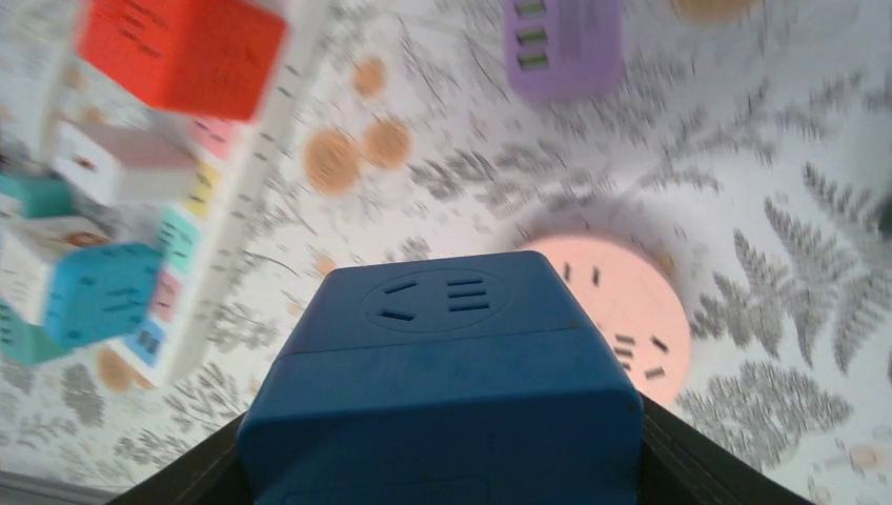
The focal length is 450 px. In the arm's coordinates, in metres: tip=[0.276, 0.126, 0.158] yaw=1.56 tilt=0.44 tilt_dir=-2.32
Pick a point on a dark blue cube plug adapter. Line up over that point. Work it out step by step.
Dark blue cube plug adapter: at (442, 379)
Going straight down, the gripper lands at: (557, 277)
Offset right in the picture ≈ 0.006 m (measured in the arm's xy plane; from this camera angle, the point appears left of the landing spot)
Offset up in the picture ≈ 0.019 m (measured in the arm's xy plane; from this camera angle, the point appears below the landing spot)
Picture right, in the arm's axes = (cos(yaw), sin(yaw)) = (cos(1.56), sin(1.56)) = (0.011, 1.000)
Picture up, in the arm's axes = (-sin(yaw), cos(yaw)) = (-1.000, 0.011)
Move = offset right × picture right + offset up × picture up = 0.006 × (0.011, 1.000) + 0.019 × (-1.000, 0.011) = (-0.019, 0.006) m
Target = tip + move = (0.276, 0.126) + (-0.019, 0.006) = (0.257, 0.132) m
Length of the move = √((-0.019)² + 0.006²) = 0.01992 m
Lined up before moving (within 0.02 m)? 0.01992 < 0.02, so yes
